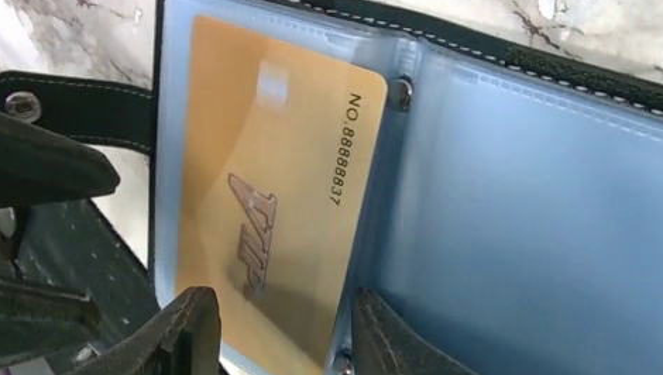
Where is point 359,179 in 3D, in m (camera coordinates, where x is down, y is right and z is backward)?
(-0.001, 0.006, -0.128)

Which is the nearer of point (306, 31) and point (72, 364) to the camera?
point (306, 31)

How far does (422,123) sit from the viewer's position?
0.122 metres

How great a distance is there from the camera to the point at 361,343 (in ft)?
0.403

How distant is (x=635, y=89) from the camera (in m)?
0.100

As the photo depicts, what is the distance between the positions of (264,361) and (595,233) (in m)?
0.095

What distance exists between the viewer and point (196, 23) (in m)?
0.144

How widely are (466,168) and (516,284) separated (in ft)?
0.077

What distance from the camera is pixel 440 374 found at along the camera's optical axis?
0.089 metres

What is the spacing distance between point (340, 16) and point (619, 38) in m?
0.059

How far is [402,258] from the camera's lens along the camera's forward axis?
5.18 inches

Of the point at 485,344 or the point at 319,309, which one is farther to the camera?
the point at 319,309

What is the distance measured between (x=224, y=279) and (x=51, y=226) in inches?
6.13

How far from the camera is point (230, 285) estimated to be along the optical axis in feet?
0.534

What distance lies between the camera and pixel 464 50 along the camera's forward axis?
0.386ft

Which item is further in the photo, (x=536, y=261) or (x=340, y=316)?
(x=340, y=316)

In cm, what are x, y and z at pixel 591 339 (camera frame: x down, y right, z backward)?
(2.6, 4.5, -10.6)

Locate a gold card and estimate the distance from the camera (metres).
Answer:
(268, 220), 0.147 metres
